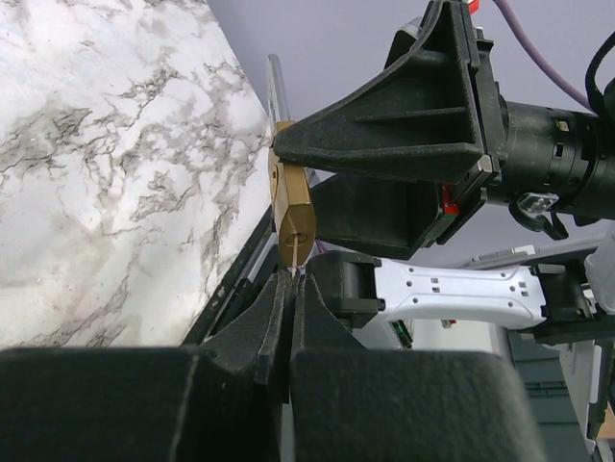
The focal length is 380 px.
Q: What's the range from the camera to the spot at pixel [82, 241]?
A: Approximately 11.5 in
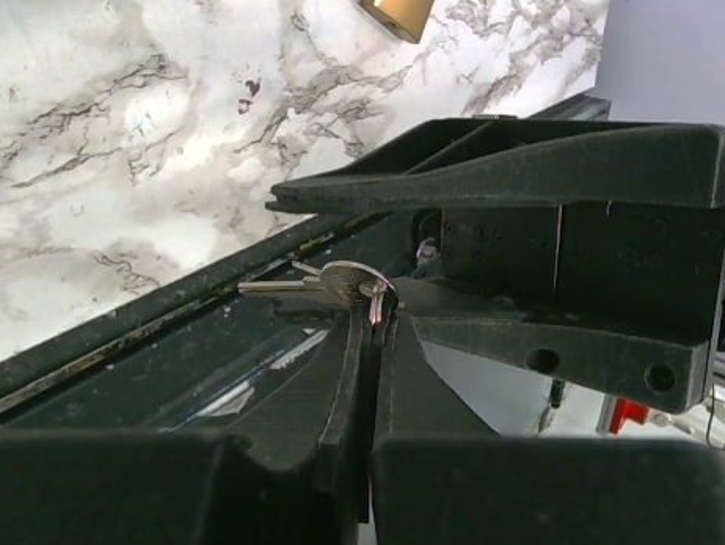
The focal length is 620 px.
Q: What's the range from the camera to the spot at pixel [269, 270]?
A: Approximately 15.7 in
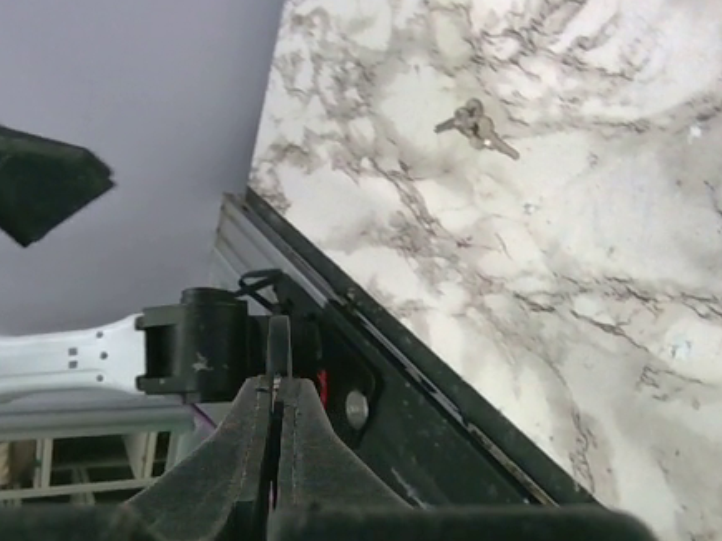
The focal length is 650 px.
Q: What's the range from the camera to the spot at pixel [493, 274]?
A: Approximately 15.5 in
